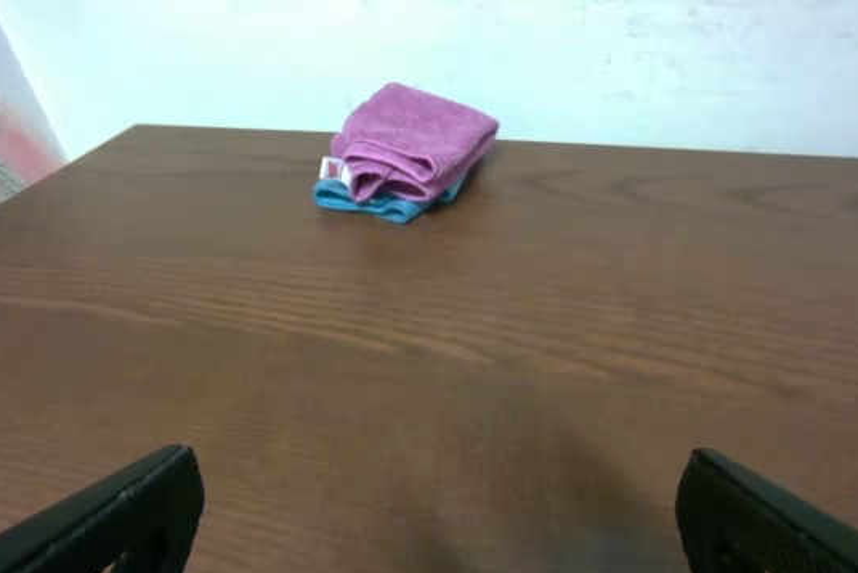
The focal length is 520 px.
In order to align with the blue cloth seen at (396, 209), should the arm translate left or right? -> Left.
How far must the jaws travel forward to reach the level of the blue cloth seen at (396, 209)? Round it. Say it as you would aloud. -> Thirty-eight centimetres.
